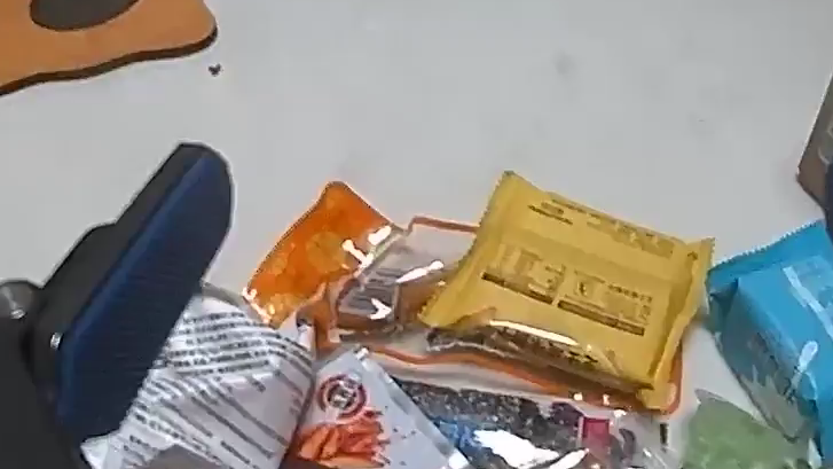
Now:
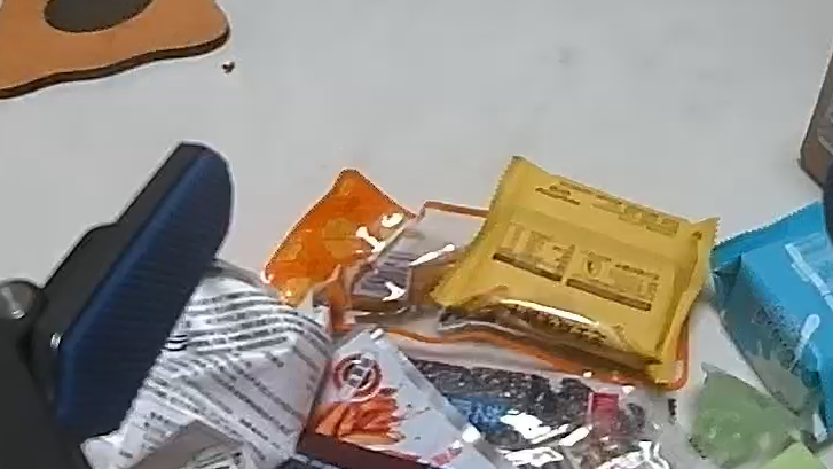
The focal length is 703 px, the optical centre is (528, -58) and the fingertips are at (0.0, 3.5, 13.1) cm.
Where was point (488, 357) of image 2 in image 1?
[476, 379]
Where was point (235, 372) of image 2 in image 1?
[215, 396]
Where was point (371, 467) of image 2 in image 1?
out of view
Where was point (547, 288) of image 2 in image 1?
[537, 309]
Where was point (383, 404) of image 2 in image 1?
[368, 426]
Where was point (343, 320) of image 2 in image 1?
[327, 339]
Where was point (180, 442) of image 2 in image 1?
[160, 465]
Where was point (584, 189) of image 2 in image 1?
[578, 208]
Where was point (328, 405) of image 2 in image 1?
[311, 427]
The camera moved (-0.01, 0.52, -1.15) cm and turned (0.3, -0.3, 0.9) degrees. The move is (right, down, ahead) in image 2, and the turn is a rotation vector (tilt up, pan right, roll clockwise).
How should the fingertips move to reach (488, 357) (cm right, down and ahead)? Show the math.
Match in image 1: (476, 379)
Lens distortion: too large to triangulate
Depth by eye ≈ 24.5 cm
Right of the camera ≈ -1.6 cm
Down from the camera ≈ 16.5 cm
From the fingertips = (right, down, depth) - fingertips = (-1.6, 16.5, 24.5) - (0.0, 3.5, 13.1) = (-1.6, 13.0, 11.4) cm
Would the fingertips close on that exact spot? no
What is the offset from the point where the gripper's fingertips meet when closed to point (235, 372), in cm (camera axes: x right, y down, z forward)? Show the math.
Match in image 1: (215, 396)
Lens distortion: too large to triangulate
Depth by eye ≈ 18.3 cm
Right of the camera ≈ -9.6 cm
Down from the camera ≈ 14.0 cm
From the fingertips = (right, down, depth) - fingertips = (-9.6, 14.0, 18.3) - (0.0, 3.5, 13.1) = (-9.6, 10.5, 5.2) cm
Would the fingertips close on that exact spot? no
